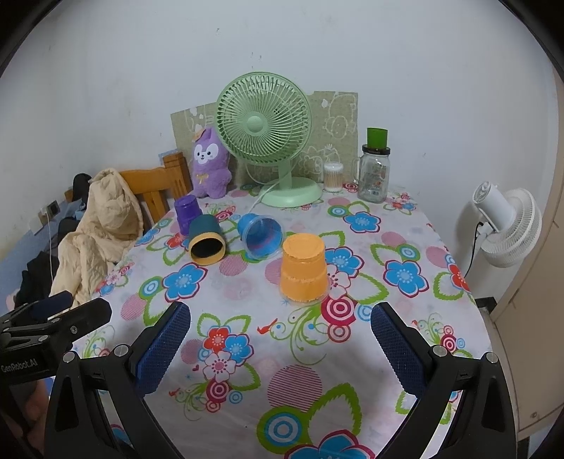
[request] Which is farther from the spot the photo was taken from, the point at (261, 235) or the orange cup at (304, 268)?
[reply] the point at (261, 235)
[request] Where along the depth axis is the point at (268, 204), counting from the camera?
[reply] 551 mm
[request] Determine the distance from the purple cup at (188, 214) to the orange cup at (304, 268).
[reply] 301 mm
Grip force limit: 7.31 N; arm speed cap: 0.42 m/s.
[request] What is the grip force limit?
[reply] 7.31 N
[request] Estimate how far from the lens the purple cup at (188, 214) is.
[reply] 436 mm
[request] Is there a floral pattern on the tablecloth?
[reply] Yes, the tablecloth has a floral pattern.
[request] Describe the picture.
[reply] A gripper's dark jaws reach toward a table with a flowery cloth, holding several cups, a purple plush toy, a jar and a green fan, with a white fan off to the right.
